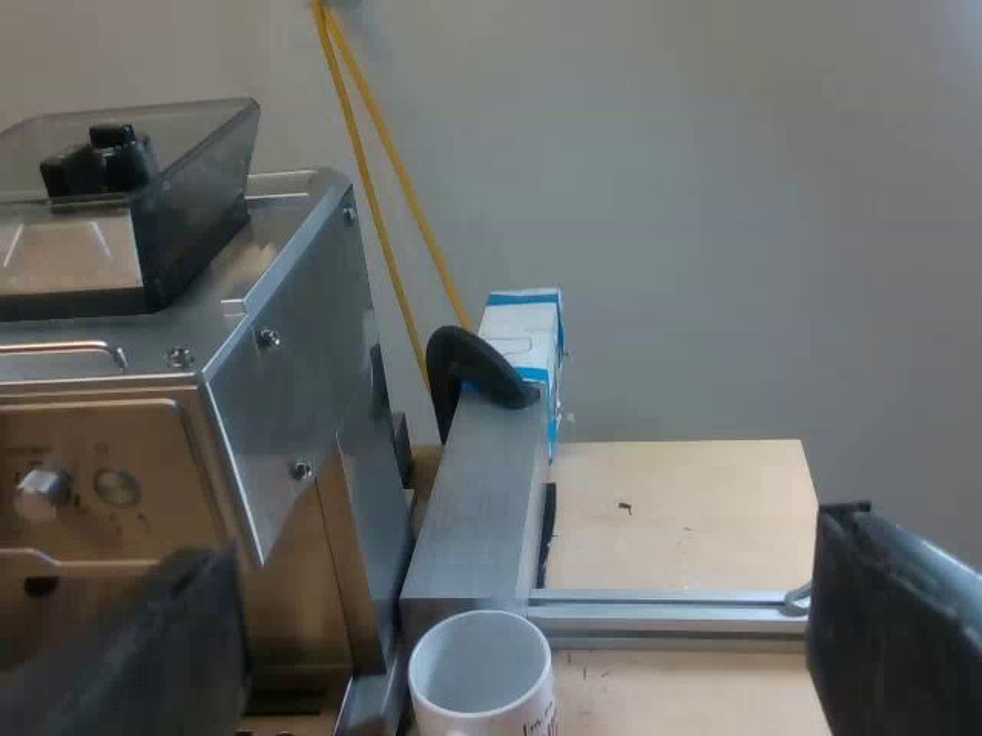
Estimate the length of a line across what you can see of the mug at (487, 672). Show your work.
Real span ≈ 8.1 cm
Edge pixels: (408, 672), (553, 672)
Apparent span = 553 − 408 = 145 px
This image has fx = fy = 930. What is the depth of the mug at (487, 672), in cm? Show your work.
Distance from the camera = focal length × real span / apparent span = 930 × 8.1 / 145 = 52.0 cm
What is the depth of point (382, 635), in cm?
58.2
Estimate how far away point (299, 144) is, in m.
1.180
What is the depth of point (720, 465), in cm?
82.9
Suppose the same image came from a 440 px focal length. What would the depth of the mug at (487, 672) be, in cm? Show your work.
Distance from the camera = focal length × real span / apparent span = 440 × 8.1 / 145 = 24.6 cm
